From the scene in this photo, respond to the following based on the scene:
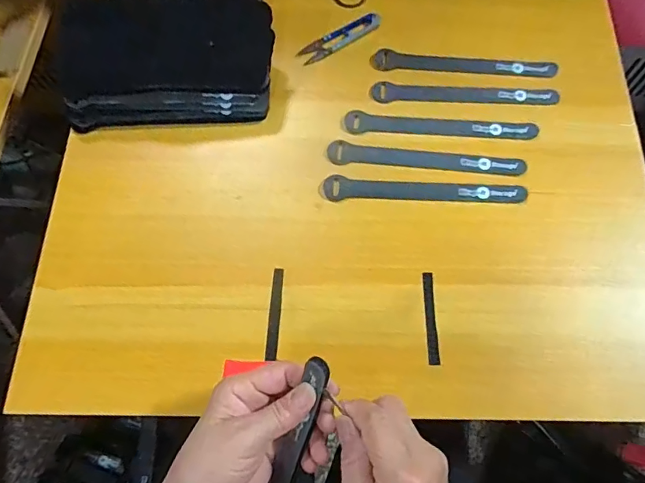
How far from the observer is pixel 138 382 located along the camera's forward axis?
399 mm

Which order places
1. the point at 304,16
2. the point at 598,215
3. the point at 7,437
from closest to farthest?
1. the point at 598,215
2. the point at 304,16
3. the point at 7,437

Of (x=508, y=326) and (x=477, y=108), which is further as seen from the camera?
(x=477, y=108)

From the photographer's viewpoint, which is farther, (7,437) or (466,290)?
(7,437)

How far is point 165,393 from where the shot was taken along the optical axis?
39.4 cm

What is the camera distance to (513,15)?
513 millimetres

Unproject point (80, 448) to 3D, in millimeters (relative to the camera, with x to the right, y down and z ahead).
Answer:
(-382, 328, 720)

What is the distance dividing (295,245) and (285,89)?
17.9cm

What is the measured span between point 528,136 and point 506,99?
5.0 centimetres

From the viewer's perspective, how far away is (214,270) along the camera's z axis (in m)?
0.428

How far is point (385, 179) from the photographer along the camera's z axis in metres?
0.453

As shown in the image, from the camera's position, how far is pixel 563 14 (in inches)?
19.86

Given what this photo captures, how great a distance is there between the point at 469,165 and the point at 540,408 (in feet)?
0.777

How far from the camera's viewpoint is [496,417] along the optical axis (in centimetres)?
36.6

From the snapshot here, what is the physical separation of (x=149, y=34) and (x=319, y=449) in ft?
1.260

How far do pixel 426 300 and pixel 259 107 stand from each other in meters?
0.258

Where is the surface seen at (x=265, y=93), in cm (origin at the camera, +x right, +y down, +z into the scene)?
(-5.7, -14.9, 46.4)

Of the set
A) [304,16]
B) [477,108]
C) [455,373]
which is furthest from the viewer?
[304,16]

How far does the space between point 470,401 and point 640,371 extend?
0.161 m

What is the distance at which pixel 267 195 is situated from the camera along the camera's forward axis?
1.475 ft

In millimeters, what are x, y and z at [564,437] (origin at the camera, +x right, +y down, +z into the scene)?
(421, 341, 748)

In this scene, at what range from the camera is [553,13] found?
0.506m

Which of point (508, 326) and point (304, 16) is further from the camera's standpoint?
point (304, 16)
